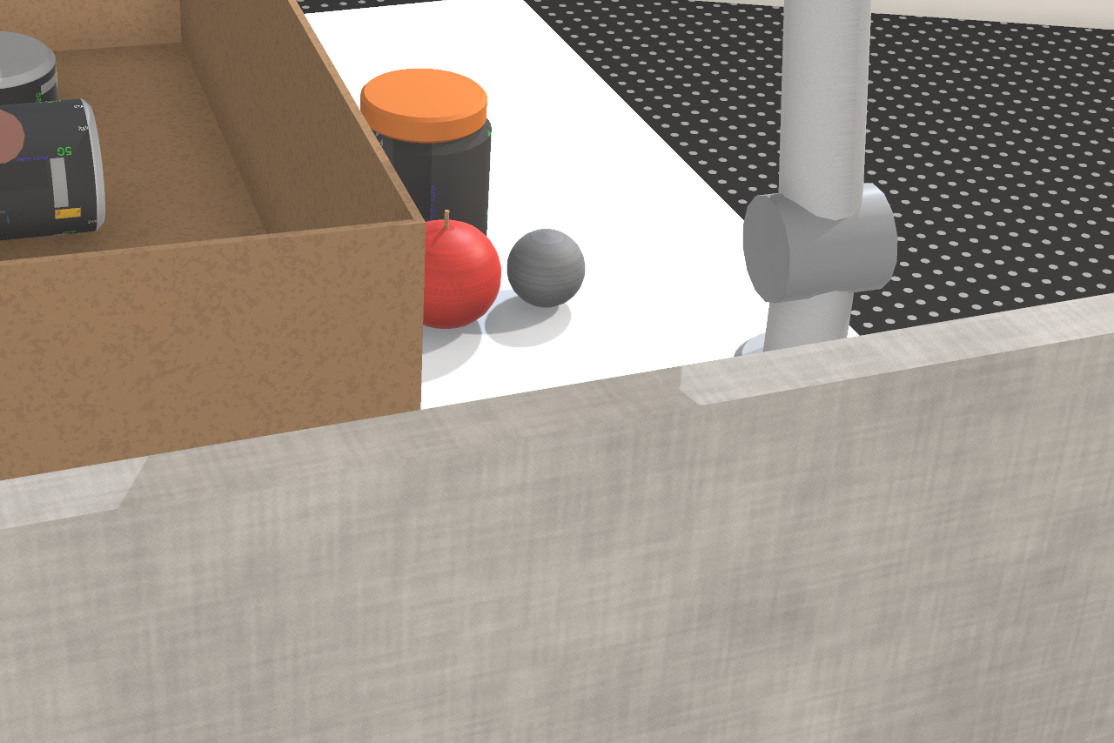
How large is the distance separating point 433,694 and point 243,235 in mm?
647

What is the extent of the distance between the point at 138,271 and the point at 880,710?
1.137 ft

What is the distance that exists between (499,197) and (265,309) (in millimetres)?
417

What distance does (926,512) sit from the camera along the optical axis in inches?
23.73

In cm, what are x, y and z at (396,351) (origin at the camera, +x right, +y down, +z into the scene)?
(-6.8, -0.9, 86.9)

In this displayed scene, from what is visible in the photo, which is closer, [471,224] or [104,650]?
[104,650]

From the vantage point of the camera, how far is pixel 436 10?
1.49m

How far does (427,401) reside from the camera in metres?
1.04

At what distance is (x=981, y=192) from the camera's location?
3.34m

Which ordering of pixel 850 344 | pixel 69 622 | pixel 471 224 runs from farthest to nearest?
pixel 471 224 → pixel 850 344 → pixel 69 622

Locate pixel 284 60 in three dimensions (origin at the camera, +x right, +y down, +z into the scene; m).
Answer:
(-0.141, -0.161, 1.065)

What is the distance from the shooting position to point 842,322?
100.1 cm

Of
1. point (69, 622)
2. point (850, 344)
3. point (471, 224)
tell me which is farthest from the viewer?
point (471, 224)

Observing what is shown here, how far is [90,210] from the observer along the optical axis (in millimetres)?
1131

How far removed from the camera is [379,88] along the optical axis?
1129mm

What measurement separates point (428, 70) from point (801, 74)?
276mm

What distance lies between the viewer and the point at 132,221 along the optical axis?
46.46 inches

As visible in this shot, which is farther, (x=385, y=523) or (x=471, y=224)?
(x=471, y=224)

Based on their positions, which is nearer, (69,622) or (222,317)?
(69,622)

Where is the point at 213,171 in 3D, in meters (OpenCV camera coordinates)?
(-0.206, -0.120, 1.239)

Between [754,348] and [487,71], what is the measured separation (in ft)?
1.43

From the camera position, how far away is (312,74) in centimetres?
100.2

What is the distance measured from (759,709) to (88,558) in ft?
0.72
